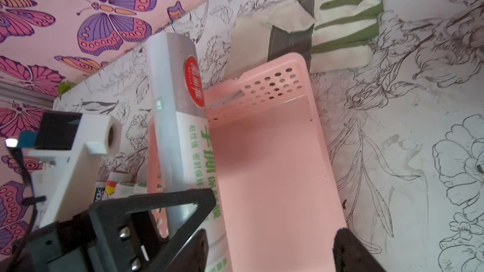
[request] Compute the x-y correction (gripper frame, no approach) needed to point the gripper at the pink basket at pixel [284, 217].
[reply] Right 1.5 centimetres / down 13.8 centimetres.
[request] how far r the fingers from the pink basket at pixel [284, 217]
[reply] About 19.2 centimetres.
